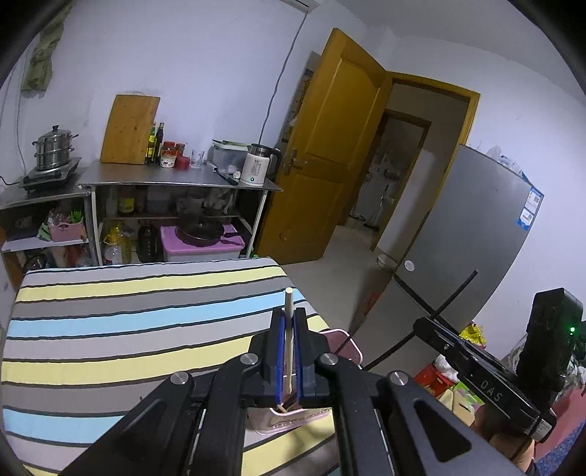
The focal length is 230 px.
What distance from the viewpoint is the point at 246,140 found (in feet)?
4.911

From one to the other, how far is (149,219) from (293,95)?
1.417 m

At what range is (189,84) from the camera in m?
1.017

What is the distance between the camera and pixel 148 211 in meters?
1.244

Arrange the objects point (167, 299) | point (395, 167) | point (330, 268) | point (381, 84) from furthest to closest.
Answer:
point (395, 167) → point (330, 268) → point (381, 84) → point (167, 299)

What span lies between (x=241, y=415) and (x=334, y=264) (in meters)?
2.339

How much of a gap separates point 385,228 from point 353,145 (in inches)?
64.07

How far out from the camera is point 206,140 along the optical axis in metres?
1.323

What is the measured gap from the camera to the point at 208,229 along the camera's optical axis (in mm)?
1318

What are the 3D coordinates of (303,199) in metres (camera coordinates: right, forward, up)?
(0.096, 1.682, 0.432)

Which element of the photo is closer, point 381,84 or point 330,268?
point 381,84

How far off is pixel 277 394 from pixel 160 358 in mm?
357

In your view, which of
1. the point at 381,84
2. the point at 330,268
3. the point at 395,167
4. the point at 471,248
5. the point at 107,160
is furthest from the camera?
the point at 395,167

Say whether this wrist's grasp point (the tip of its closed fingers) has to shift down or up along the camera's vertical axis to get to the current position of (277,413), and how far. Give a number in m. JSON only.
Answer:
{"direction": "down", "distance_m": 0.151}

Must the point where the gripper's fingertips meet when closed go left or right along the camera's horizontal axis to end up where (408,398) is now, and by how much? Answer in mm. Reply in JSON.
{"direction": "right", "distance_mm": 37}

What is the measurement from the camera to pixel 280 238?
1796mm

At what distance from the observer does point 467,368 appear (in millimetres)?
107

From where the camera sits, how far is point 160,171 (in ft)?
3.440

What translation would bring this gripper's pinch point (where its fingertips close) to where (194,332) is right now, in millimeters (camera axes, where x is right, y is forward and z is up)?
(-187, 262, -114)

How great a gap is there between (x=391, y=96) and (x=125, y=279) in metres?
3.633

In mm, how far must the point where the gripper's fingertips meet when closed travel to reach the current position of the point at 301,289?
1693

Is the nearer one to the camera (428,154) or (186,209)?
(186,209)

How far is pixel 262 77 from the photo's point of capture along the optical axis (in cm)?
123.2

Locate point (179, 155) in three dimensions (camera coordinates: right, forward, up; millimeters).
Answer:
(-721, 1231, 656)

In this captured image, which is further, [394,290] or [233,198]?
[233,198]

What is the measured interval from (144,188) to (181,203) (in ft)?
0.939

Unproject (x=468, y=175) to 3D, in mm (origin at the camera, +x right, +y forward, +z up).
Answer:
(802, 731, 363)
